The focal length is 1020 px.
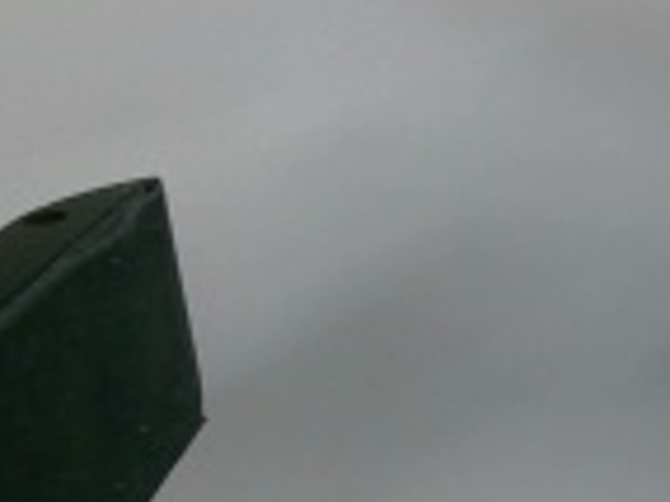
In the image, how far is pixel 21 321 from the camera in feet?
0.259

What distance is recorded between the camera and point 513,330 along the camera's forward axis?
0.759 feet

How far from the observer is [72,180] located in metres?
0.229

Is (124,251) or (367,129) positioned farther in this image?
(367,129)

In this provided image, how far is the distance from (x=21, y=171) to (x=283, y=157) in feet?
0.178

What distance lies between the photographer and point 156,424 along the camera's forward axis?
9.7 centimetres

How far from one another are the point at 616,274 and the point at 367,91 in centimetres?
7.7

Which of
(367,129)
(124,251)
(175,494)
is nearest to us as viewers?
(124,251)

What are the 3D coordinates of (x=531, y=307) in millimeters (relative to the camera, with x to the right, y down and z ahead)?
(46, 13, 237)

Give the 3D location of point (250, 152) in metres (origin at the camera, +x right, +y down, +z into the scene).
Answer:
(-0.018, -0.022, 0.244)

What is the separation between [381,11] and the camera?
0.283m

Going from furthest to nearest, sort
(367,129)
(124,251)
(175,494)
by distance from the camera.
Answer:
(367,129), (175,494), (124,251)

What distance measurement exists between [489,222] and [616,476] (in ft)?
0.228

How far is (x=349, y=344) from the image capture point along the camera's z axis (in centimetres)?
22.0

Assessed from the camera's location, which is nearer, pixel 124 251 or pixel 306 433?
pixel 124 251

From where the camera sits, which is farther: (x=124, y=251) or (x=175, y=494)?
(x=175, y=494)

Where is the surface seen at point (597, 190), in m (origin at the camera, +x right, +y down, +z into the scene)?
(0.069, -0.016, 0.263)

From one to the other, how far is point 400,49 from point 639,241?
81 mm

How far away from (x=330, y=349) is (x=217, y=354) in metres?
0.023

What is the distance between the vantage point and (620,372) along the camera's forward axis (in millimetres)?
231

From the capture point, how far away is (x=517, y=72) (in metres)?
0.282

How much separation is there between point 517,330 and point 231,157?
2.96 inches

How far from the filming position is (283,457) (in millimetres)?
202
